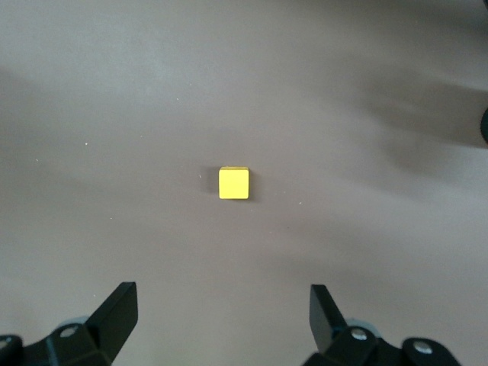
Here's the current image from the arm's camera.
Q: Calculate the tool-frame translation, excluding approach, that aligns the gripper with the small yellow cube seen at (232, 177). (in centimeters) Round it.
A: 1 left, then 3 up
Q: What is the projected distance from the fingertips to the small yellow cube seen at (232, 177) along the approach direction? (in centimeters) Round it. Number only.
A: 34
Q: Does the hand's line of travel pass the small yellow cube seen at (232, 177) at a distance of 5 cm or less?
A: Yes.
